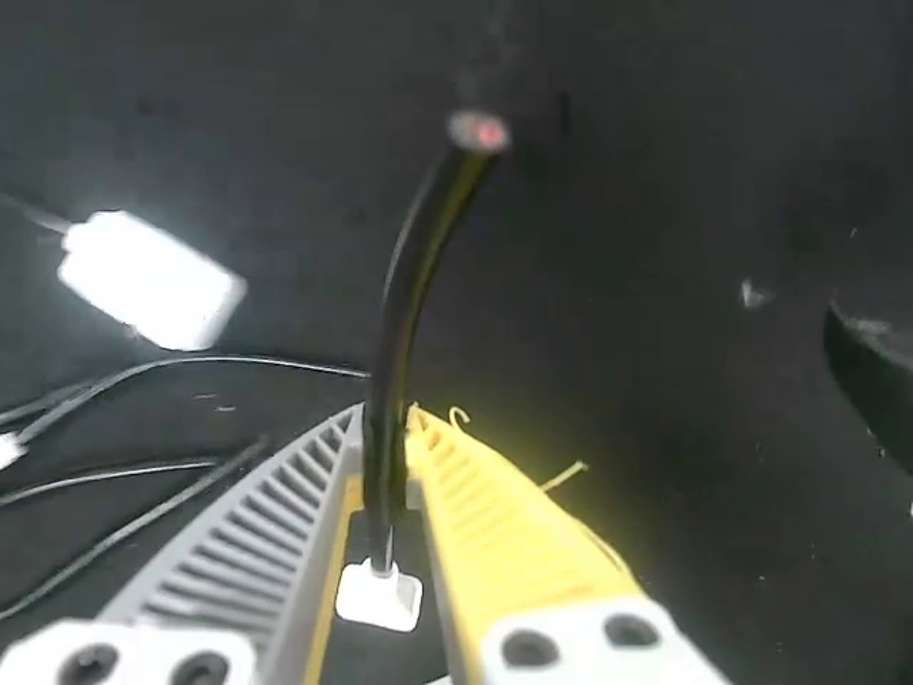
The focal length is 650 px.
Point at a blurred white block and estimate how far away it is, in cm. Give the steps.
Location: (150, 280)
Opposite edges: (67, 232), (222, 325)
Apparent size = sqrt((222 - 67)^2 + (325 - 232)^2) = 181 px
Real size: about 6.6 cm
Distance from the camera = focal length * real size / apparent size = 650 * 6.6 / 181 = 23.7 cm
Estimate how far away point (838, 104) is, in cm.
24.3
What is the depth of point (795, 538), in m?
0.231
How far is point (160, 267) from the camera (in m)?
0.233
